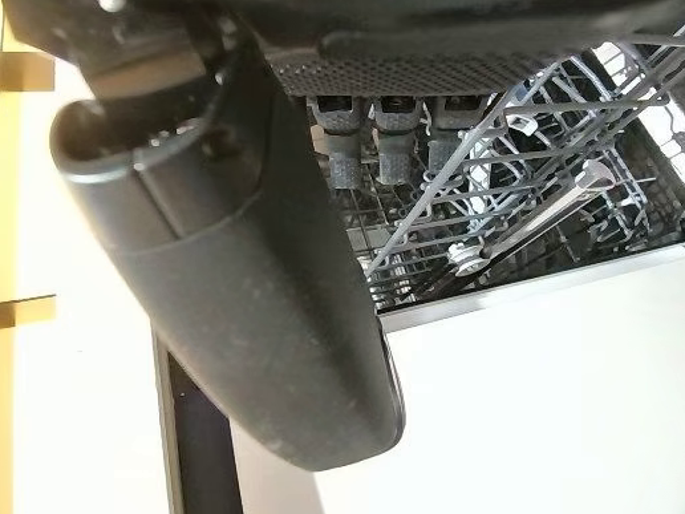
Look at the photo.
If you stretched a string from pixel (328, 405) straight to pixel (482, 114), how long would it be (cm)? 11.8 cm
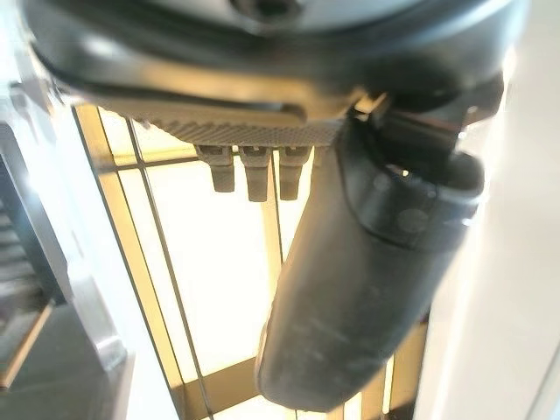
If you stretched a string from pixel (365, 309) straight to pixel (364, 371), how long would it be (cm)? 2.2 cm
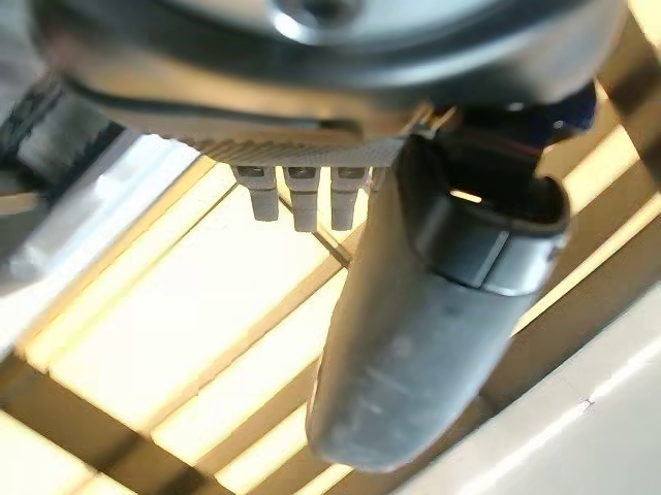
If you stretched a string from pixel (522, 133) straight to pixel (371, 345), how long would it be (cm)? 4.5 cm
